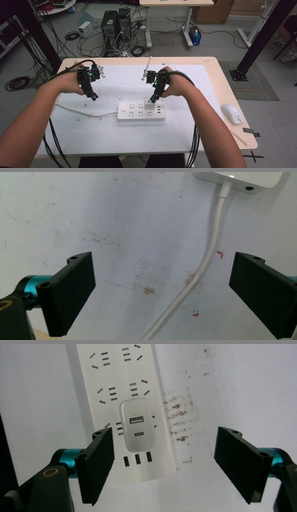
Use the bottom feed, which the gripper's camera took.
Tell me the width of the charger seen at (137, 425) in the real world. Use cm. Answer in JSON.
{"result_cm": 3.4}
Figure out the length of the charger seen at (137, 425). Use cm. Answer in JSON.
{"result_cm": 6.4}
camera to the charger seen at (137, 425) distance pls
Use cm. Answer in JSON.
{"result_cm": 18.3}
